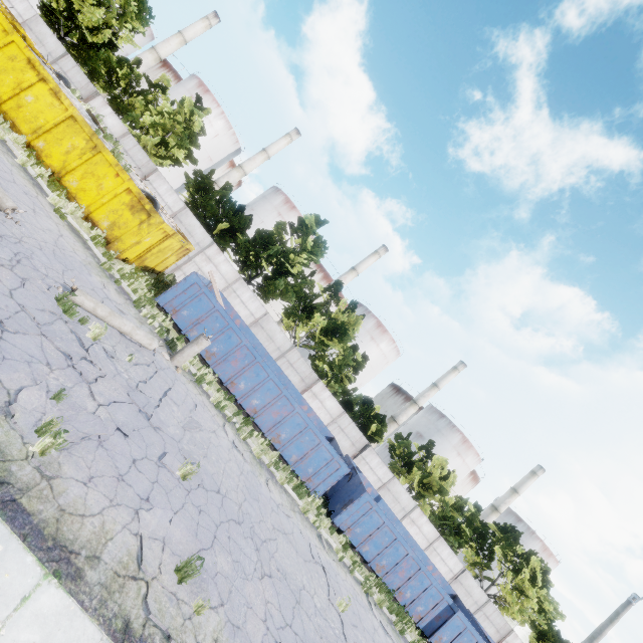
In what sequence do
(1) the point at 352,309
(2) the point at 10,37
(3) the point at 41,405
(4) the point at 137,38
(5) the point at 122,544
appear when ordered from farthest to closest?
(4) the point at 137,38 → (1) the point at 352,309 → (2) the point at 10,37 → (3) the point at 41,405 → (5) the point at 122,544

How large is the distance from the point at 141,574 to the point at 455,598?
2358cm

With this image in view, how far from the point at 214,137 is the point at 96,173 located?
45893mm

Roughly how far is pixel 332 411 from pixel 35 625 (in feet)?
64.0

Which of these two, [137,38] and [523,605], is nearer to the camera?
[523,605]

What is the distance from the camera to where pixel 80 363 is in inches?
271

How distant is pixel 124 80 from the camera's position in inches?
915

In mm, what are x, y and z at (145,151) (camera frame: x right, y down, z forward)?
(-12306, -11885, 22438)

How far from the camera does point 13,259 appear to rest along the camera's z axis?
736 cm

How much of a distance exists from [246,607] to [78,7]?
1271 inches

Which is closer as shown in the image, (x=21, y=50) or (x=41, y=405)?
(x=41, y=405)

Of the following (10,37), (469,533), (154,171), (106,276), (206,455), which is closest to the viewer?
(206,455)

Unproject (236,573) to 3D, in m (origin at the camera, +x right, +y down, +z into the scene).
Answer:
(-1.79, 5.31, 6.78)

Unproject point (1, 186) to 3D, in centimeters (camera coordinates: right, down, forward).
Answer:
(-920, -388, 924)

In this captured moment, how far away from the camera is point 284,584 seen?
8.15 metres

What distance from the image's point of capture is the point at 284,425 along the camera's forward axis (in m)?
14.9

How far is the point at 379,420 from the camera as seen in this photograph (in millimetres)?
26781

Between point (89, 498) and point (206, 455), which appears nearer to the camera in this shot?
point (89, 498)

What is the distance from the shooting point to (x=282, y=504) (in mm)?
11656

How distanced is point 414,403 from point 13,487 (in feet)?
187

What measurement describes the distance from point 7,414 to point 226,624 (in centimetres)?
498

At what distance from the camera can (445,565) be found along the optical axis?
917 inches

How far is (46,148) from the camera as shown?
1340 centimetres
